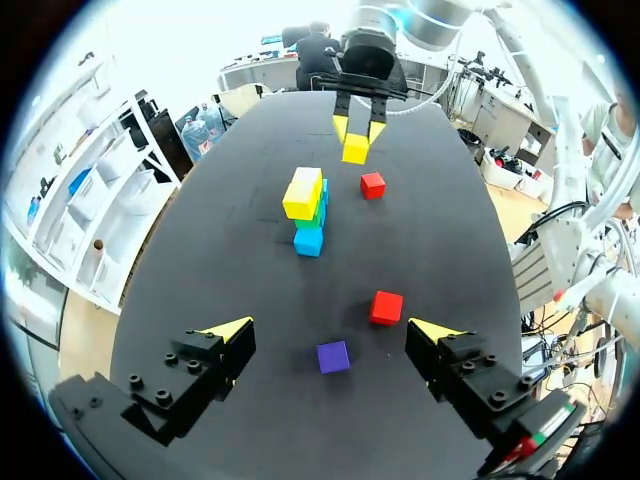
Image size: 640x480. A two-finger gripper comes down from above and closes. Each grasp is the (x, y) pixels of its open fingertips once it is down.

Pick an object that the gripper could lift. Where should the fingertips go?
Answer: [[310, 361], [356, 353]]

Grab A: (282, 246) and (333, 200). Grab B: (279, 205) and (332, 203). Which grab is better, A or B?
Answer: B

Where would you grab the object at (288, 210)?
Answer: [[279, 199], [335, 210]]

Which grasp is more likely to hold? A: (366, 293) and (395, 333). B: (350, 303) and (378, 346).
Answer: A

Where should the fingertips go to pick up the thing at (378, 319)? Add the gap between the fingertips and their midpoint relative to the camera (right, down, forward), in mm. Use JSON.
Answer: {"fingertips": [[362, 306], [404, 315]], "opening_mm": 53, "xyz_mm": [64, 79, 235]}

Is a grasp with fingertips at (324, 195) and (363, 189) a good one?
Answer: No

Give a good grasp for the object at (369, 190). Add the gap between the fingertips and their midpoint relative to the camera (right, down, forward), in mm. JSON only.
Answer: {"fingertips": [[356, 193], [388, 195]], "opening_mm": 53, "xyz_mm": [71, -82, 333]}

